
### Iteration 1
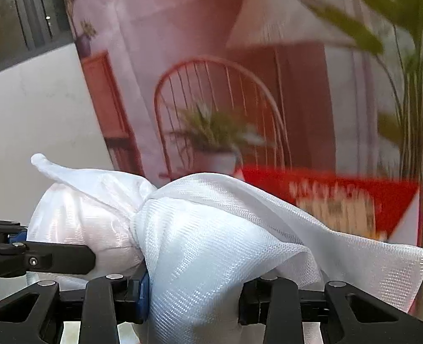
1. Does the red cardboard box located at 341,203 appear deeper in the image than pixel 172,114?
No.
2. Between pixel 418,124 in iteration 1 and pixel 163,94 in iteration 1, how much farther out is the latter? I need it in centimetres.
About 37.8cm.

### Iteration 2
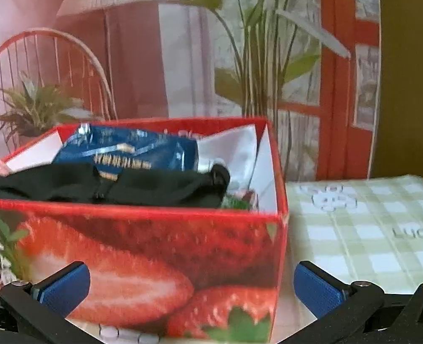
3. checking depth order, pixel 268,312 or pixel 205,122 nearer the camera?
Pixel 268,312.
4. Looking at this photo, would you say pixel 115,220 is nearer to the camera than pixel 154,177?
Yes.
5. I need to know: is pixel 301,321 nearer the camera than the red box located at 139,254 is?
No.
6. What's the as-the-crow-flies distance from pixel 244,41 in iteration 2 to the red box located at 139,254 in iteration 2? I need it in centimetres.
About 43.0cm.
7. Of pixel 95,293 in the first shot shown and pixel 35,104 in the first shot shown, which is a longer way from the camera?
Pixel 35,104 in the first shot shown.
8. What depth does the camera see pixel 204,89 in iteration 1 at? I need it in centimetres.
About 77.0cm.
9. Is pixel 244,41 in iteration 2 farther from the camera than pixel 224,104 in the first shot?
No.
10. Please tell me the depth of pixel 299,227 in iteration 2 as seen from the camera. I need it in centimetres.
About 39.1cm.
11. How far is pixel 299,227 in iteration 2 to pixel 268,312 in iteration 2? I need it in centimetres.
About 19.5cm.
